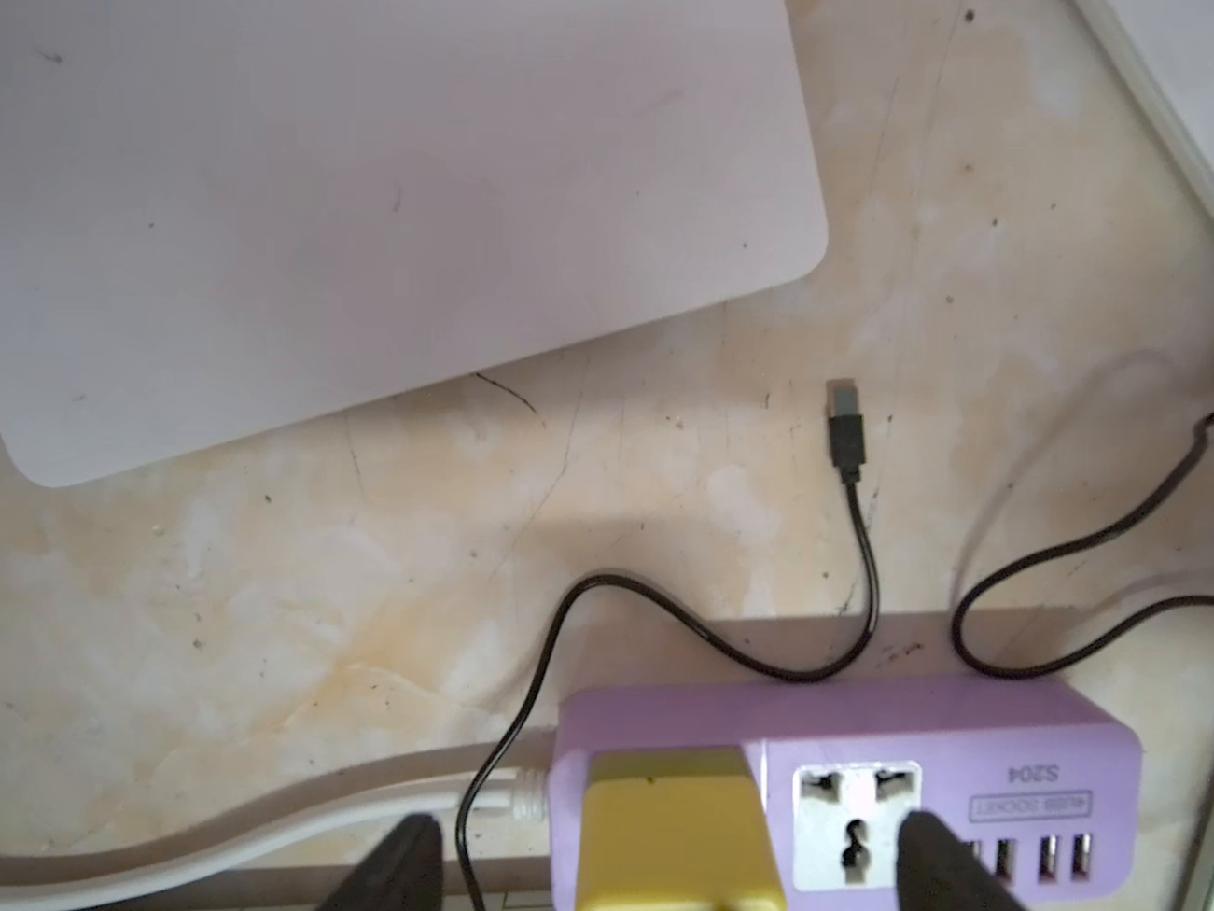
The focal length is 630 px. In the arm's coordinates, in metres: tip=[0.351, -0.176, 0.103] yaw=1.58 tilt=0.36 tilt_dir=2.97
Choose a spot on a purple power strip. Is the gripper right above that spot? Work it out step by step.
Purple power strip: pixel (1025, 757)
Spot straight below the gripper: (640, 635)
Gap right in the image ≈ 0.100 m
Gap up in the image ≈ -0.023 m
Image right, in the arm's axes = (cos(yaw), sin(yaw)) = (cos(1.58), sin(1.58)) = (-0.009, 1.000)
Image up, in the arm's axes = (-sin(yaw), cos(yaw)) = (-1.000, -0.009)
Move = gap right × image right + gap up × image up = 0.100 × (-0.009, 1.000) + (-0.023) × (-1.000, -0.009) = (0.022, 0.100) m
Goal = tip + move = (0.351, -0.176) + (0.022, 0.100) = (0.373, -0.076) m
Length of the move = √(0.022² + 0.100²) = 0.102 m
Lined up (within 0.02 m)? 0.102 ≥ 0.02, so no
